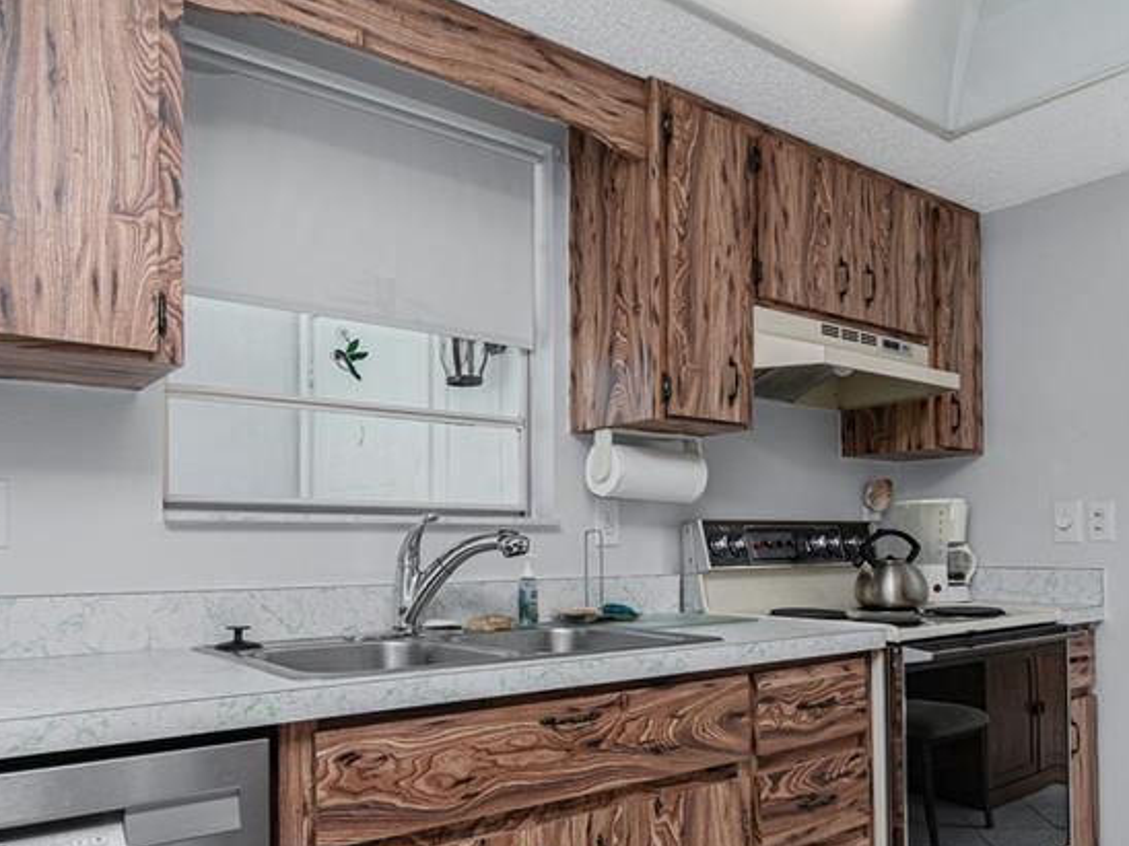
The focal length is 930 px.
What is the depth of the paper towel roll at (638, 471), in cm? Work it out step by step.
Endpoints: (584, 462), (708, 476)
True size: about 32.8 cm
Apparent size = sqrt((708 - 584)^2 + (476 - 462)^2) = 125 px
Depth = focal length * true size / apparent size = 930 * 32.8 / 125 = 244.0 cm
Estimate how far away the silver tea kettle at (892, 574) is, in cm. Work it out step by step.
Endpoints: (892, 527), (892, 612)
True size: about 25.4 cm
Apparent size = 612 - 527 = 85 px
Depth = focal length * true size / apparent size = 930 * 25.4 / 85 = 277.9 cm
